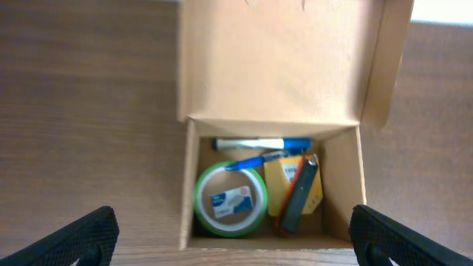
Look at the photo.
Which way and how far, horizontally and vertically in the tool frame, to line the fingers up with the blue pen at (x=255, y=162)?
right 1.0 in; down 3.9 in
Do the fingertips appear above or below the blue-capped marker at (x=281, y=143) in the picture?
below
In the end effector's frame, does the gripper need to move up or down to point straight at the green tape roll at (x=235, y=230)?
down
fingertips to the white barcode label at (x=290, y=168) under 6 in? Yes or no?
no
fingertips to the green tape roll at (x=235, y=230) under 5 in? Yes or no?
no
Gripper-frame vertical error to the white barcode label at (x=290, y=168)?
down 4.8 in
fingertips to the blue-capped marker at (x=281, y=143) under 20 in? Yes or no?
yes
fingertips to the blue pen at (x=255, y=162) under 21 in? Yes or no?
yes
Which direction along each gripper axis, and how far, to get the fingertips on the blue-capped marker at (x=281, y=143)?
right 2.5 in; down 3.5 in; forward 8.9 in
